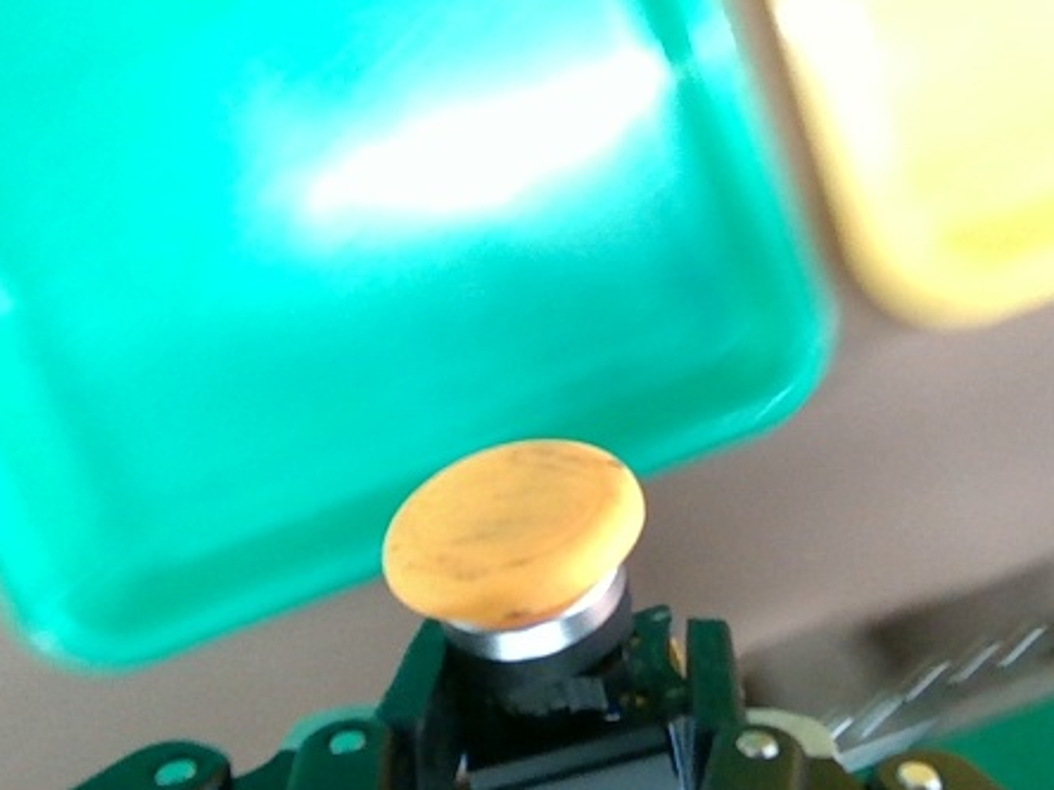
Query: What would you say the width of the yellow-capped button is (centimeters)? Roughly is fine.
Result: 4 cm
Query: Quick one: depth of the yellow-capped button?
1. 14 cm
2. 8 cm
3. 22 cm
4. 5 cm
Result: 1
